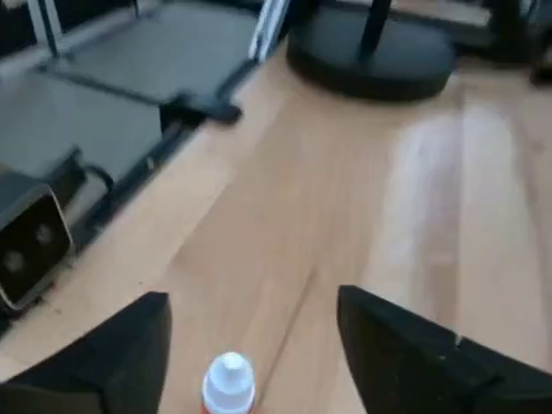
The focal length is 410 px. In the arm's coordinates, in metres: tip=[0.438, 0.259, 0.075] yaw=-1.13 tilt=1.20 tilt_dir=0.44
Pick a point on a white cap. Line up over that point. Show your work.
White cap: pixel (230, 375)
Going straight down, the gripper lands at: (247, 369)
Gap right in the picture ≈ -0.005 m
Gap up in the picture ≈ -0.001 m
Picture right, in the arm's axes = (cos(yaw), sin(yaw)) = (cos(-1.13), sin(-1.13)) = (0.427, -0.904)
Picture up, in the arm's axes = (-sin(yaw), cos(yaw)) = (0.904, 0.427)
Move = gap right · picture right + gap up · picture up = -0.005 · (0.427, -0.904) + (-0.001) · (0.904, 0.427) = (-0.003, 0.004) m
Goal = tip + move = (0.438, 0.259) + (-0.003, 0.004) = (0.435, 0.263) m
Length of the move = √((-0.003)² + 0.004²) = 0.005 m
Lined up already (within 0.02 m)? 0.005 < 0.02, so yes
